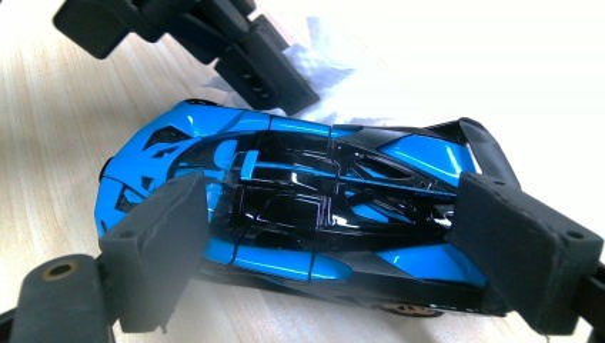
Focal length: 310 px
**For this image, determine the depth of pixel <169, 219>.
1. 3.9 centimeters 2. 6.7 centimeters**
2.

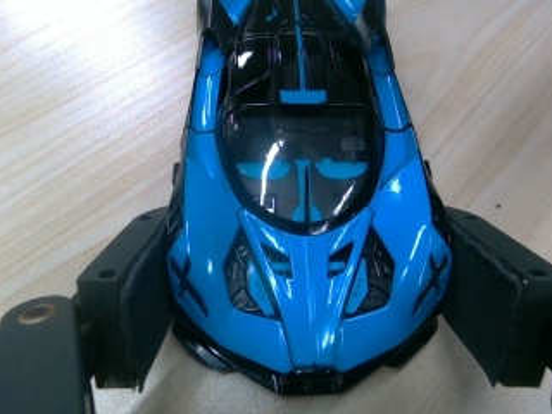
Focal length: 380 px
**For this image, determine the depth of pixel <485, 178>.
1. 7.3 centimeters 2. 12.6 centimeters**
2.

